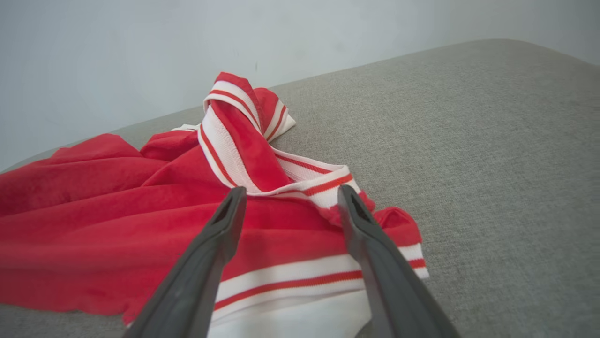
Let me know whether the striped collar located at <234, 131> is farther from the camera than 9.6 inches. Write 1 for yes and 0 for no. 0
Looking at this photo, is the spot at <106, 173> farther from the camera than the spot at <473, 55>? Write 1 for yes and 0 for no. 0
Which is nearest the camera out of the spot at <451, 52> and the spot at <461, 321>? the spot at <461, 321>
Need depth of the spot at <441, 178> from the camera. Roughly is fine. 6 inches
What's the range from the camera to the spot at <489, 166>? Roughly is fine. 6 inches
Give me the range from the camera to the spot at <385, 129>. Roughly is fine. 8 inches
